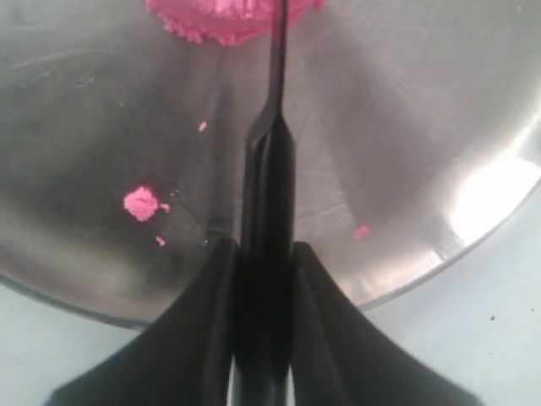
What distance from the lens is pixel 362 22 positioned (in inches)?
5.50

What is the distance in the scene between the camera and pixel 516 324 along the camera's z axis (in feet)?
0.627

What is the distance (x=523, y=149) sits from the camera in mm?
163

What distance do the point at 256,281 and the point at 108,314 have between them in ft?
0.199

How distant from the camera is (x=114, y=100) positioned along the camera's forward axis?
5.04 inches

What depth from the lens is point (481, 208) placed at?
0.168m

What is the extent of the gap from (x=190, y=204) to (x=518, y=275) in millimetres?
147

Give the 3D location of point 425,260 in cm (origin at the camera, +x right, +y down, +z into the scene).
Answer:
(6.2, 3.1, 16.7)

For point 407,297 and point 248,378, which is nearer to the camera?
point 248,378

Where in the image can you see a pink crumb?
(139,203)

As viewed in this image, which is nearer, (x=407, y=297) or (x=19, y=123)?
(x=19, y=123)

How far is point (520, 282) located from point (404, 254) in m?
0.064

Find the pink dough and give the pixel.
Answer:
(219, 19)

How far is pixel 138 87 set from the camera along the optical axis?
0.129m

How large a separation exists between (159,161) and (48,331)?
6.8 cm

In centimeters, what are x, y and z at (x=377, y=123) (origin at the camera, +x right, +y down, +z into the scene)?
(3.9, -2.2, 15.1)

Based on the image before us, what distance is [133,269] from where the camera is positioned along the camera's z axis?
0.139 m

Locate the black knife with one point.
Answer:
[272, 160]

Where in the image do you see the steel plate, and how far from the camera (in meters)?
[406, 126], 0.154 meters

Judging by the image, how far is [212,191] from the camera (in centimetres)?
14.1
